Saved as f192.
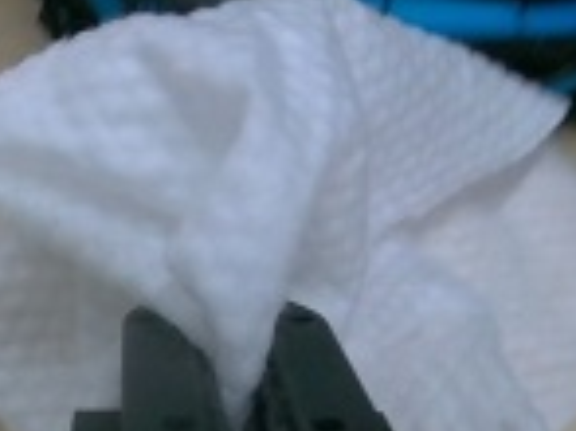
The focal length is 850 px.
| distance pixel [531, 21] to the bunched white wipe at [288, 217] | 8 centimetres. |
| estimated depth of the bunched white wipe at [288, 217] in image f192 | 9 centimetres. |
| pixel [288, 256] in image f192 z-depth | 9 centimetres. |
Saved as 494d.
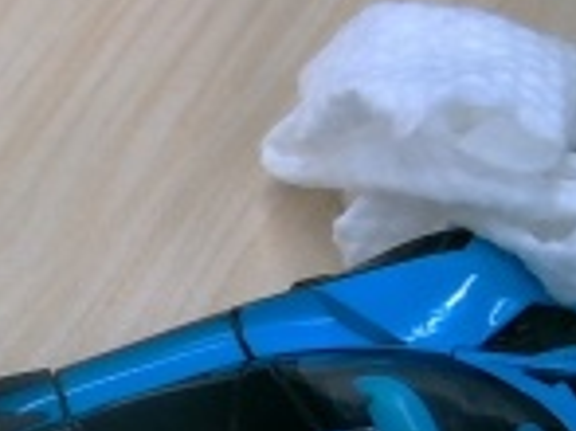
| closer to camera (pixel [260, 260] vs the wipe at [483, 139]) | The wipe at [483, 139]. |
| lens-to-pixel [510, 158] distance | 12 centimetres. |
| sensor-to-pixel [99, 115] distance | 17 centimetres. |
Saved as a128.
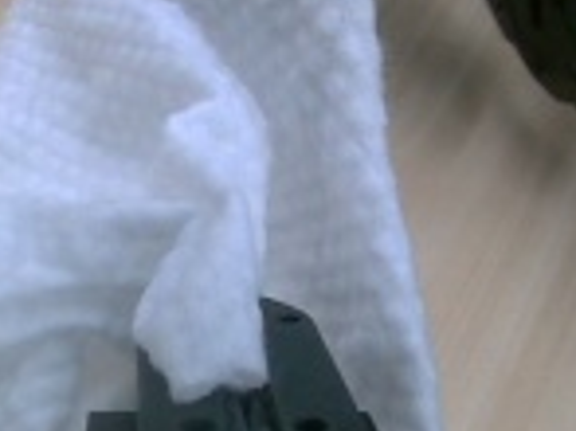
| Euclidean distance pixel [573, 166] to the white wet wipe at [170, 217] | 22 centimetres. |
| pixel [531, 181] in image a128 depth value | 28 centimetres. |
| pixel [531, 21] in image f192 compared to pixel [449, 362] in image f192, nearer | Pixel [449, 362] in image f192. |
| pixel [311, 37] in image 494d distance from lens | 19 centimetres. |
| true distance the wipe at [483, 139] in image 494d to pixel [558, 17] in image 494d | 9 centimetres. |
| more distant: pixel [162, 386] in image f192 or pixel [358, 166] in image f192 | Pixel [358, 166] in image f192. |
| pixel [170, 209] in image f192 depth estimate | 9 centimetres. |
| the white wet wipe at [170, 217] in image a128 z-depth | 10 centimetres. |
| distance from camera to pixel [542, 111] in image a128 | 31 centimetres. |
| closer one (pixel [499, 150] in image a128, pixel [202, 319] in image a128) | Pixel [202, 319] in image a128. |
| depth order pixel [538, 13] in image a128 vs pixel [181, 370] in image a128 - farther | Pixel [538, 13] in image a128. |
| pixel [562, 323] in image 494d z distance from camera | 12 centimetres. |
